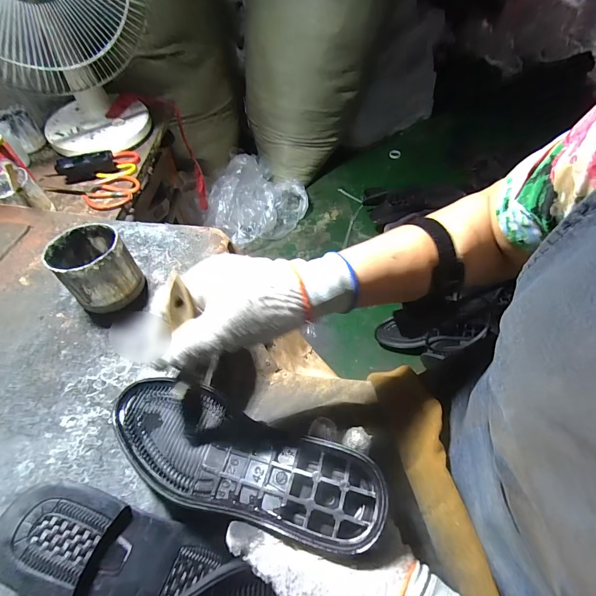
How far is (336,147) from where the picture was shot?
149.4cm

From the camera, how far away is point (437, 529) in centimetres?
30.5

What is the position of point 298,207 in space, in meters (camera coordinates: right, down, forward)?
(0.003, -0.399, 1.425)

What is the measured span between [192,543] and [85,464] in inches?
5.42

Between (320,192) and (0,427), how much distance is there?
54.76 inches

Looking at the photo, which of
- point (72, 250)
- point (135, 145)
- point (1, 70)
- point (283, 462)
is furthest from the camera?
point (135, 145)

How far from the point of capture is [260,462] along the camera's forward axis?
285mm

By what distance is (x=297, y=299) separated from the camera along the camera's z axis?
0.250 metres

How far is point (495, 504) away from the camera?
10.39 inches

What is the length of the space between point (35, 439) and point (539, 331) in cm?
47.8

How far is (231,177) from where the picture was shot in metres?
1.260

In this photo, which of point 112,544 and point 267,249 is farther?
point 267,249

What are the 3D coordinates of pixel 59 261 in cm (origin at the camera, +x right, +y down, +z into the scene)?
(-31.3, -4.7, 42.5)

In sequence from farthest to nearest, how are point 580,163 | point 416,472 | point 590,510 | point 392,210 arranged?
point 392,210
point 416,472
point 580,163
point 590,510

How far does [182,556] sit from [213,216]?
1.123 meters

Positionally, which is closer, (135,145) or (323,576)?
(323,576)

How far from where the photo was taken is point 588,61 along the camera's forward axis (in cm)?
172.9

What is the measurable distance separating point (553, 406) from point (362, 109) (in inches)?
62.78

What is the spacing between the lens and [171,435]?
12.81 inches

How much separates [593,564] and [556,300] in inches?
5.34

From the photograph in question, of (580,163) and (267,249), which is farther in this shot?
(267,249)

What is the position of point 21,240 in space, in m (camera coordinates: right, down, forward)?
(-0.473, -0.098, 0.555)

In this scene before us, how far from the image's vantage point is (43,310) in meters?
0.457
